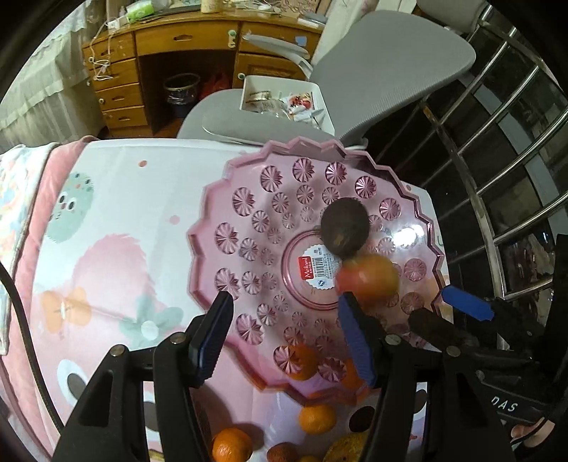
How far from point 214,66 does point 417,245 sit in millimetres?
1391

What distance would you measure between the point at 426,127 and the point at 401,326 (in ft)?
1.895

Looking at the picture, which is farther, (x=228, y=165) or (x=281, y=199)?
(x=281, y=199)

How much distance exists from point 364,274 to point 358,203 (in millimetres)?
75

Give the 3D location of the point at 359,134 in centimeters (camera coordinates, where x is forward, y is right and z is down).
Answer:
(39.0, 15.6, -21.9)

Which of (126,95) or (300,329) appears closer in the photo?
(300,329)

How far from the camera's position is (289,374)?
0.499ft

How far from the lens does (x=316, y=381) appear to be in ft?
0.500

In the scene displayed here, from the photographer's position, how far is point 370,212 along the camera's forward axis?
267mm

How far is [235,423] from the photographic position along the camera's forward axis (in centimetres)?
16.7

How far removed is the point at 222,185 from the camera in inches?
7.54

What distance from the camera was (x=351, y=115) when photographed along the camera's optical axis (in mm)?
397

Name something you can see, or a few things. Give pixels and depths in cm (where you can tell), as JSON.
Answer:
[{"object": "wooden desk", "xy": [185, 39]}, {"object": "pink plastic fruit bowl", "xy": [227, 235], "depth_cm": 19.7}, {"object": "red-orange apple", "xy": [367, 277], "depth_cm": 19.6}, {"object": "dark avocado", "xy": [344, 227], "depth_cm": 21.4}, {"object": "grey office chair", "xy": [355, 75], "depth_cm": 39.8}]

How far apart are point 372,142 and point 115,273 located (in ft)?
2.975

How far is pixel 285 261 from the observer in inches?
9.67

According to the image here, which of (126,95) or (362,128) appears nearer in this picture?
(362,128)

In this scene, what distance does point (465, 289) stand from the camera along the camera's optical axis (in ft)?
1.158

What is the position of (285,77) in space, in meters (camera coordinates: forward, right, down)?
(0.785, 0.013, -0.739)
